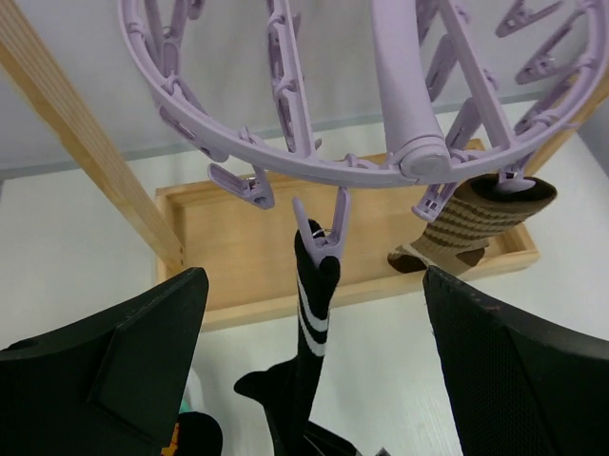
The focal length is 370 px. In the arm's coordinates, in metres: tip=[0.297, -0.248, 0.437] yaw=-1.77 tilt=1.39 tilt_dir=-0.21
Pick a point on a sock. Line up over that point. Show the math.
Sock: pixel (284, 389)
Where the gripper would land: (309, 318)
Error right in the picture ≈ -0.018 m
Error up in the picture ≈ -0.023 m
Picture right, in the arm's axes = (cos(yaw), sin(yaw)) = (cos(-1.77), sin(-1.77)) = (-0.198, -0.980)
Picture up, in the arm's axes = (-sin(yaw), cos(yaw)) = (0.980, -0.198)
Move = error right × picture right + error up × picture up = -0.018 × (-0.198, -0.980) + (-0.023) × (0.980, -0.198) = (-0.019, 0.022) m
Goal = tip + move = (0.297, -0.248) + (-0.019, 0.022) = (0.278, -0.226) m
Distance to move = √((-0.019)² + 0.022²) = 0.029 m
Lined up before moving (within 0.02 m)? 0.029 ≥ 0.02, so no
